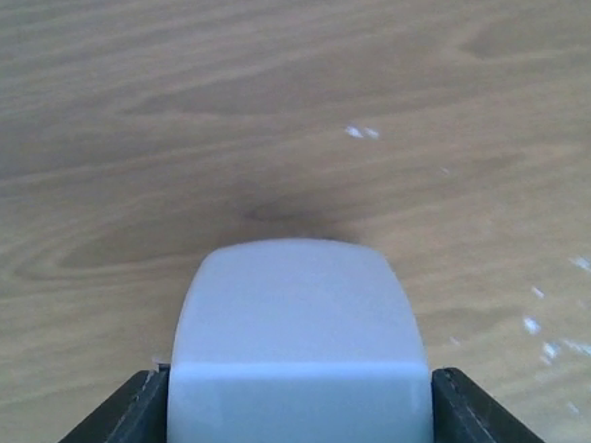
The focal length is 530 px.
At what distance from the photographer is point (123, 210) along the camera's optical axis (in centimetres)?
27.9

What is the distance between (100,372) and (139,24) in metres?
0.190

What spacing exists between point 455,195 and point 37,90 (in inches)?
9.30

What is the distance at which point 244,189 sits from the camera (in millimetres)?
281

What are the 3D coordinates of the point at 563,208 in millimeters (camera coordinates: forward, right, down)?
(281, 144, -7)

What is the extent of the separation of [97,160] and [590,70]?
0.915 ft

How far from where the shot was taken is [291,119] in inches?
11.35

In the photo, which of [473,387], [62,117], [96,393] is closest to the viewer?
[473,387]

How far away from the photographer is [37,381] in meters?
0.263

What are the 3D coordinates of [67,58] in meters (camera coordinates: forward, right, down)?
(0.294, -0.128, -0.091)

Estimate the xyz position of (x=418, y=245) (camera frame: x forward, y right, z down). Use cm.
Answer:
(27.7, 6.4, 1.3)

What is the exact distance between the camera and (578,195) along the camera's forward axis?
0.926 feet

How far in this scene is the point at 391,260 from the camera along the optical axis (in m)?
0.275

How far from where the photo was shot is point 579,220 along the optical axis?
28.0cm

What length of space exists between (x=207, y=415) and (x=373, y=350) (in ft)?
0.090

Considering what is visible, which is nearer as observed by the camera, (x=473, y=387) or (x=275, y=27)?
(x=473, y=387)

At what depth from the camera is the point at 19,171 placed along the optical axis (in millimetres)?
282

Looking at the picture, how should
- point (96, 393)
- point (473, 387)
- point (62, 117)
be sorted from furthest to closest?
point (62, 117) → point (96, 393) → point (473, 387)

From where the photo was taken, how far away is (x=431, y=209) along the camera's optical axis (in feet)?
0.920

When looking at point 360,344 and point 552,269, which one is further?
point 552,269

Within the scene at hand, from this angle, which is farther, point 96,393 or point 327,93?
point 327,93

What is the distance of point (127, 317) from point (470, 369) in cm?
17.5

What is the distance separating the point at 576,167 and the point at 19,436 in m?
0.320
